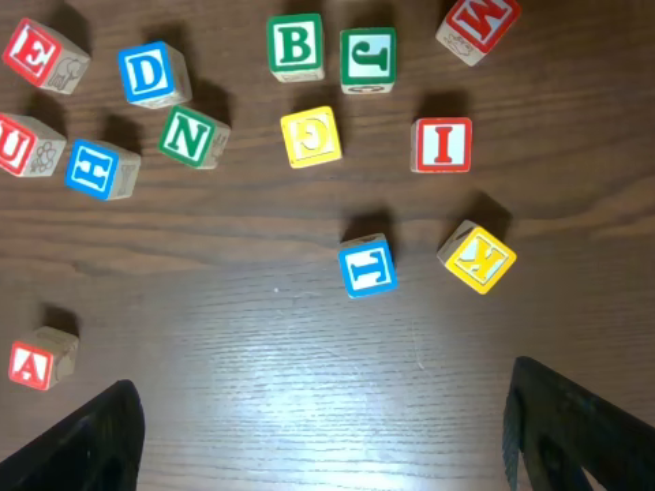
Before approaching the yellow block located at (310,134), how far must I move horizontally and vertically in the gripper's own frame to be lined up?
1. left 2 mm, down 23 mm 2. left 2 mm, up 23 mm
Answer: 2
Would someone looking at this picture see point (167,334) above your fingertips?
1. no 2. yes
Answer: 2
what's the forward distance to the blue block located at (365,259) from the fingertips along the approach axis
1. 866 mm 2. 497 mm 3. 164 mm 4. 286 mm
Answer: 3
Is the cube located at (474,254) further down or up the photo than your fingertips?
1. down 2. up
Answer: 2
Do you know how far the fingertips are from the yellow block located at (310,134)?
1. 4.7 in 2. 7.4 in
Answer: 2
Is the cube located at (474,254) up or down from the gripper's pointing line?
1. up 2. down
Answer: 2
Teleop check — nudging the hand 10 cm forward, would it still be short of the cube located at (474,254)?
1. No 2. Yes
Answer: 2
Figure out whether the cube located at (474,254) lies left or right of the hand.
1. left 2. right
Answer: 2
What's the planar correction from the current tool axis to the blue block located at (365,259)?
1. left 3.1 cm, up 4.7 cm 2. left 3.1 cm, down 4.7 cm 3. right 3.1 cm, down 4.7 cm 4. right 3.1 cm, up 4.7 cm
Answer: 3
